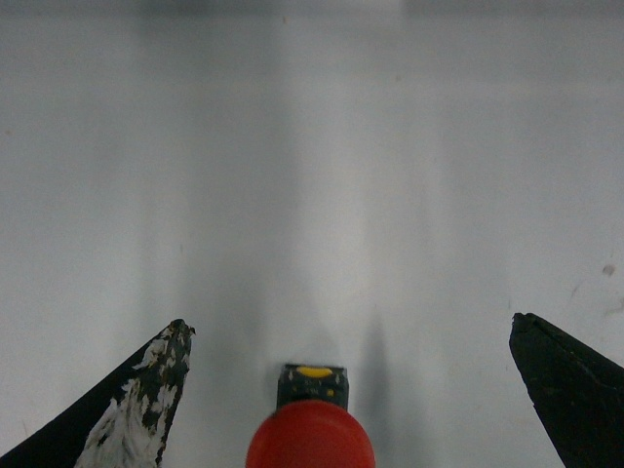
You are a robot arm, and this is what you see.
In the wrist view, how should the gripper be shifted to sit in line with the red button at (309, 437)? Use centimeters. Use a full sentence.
To point right at the red button at (309, 437), I need to shift 1.1 cm left and 2.8 cm down.
